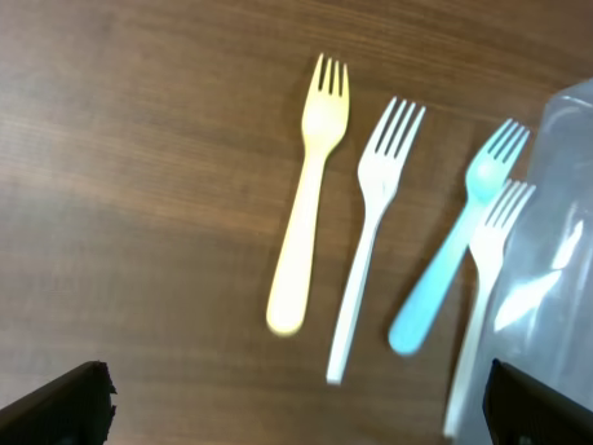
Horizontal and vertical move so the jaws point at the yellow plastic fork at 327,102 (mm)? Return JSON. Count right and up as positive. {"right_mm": 15, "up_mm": 34}
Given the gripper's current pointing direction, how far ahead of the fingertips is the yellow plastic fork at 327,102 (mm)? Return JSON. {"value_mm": 174}
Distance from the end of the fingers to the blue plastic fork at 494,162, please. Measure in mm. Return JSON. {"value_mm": 225}
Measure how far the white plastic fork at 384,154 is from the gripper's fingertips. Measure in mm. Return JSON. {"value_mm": 182}
